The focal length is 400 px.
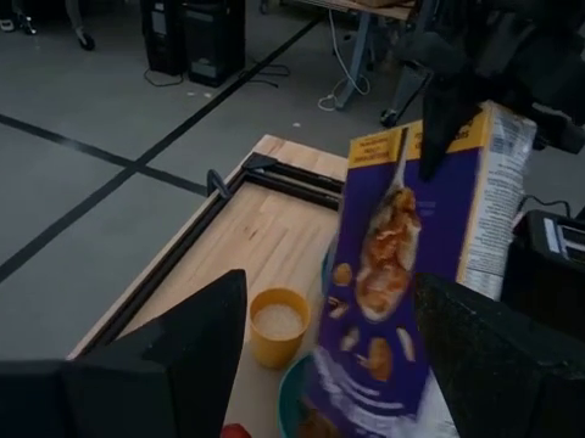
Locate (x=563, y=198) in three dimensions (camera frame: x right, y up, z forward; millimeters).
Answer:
(1639, 122, 2331)

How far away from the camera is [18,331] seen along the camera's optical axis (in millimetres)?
1475

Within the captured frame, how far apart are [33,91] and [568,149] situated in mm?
3246

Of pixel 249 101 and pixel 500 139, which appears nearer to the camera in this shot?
pixel 500 139

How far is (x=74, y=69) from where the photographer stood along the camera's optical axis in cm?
303.1

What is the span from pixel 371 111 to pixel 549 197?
132.8 cm

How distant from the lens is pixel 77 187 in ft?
6.80

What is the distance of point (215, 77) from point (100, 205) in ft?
4.89

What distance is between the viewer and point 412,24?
2.51 metres

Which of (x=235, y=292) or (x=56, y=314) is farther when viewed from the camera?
(x=56, y=314)

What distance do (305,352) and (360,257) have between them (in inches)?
8.95

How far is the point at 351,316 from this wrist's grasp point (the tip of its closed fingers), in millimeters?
301

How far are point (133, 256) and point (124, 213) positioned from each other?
0.967 feet

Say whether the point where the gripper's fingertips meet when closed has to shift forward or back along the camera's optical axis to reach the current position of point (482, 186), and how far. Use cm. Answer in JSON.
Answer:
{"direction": "forward", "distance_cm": 18.0}

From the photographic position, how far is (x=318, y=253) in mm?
717

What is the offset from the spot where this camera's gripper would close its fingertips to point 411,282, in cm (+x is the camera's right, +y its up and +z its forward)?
(8.8, -3.4, 22.1)

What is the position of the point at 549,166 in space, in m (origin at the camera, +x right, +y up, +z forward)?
(1.720, 0.356, 2.590)

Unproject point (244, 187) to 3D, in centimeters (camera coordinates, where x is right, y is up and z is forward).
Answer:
(-10.0, 6.5, 82.8)

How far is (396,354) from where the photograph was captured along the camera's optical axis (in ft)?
1.07

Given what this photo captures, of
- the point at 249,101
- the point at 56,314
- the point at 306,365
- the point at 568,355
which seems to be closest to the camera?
the point at 568,355

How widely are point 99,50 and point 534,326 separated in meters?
3.89

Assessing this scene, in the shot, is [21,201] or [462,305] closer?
[462,305]

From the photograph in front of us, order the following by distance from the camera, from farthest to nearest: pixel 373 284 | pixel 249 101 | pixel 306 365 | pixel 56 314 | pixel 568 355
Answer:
pixel 249 101, pixel 56 314, pixel 306 365, pixel 373 284, pixel 568 355

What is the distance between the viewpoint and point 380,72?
349.5 centimetres

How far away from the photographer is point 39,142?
2.32 metres

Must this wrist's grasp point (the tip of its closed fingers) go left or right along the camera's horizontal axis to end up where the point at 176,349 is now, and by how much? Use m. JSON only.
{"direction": "left", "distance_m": 0.031}

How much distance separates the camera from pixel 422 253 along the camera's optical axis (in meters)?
0.33
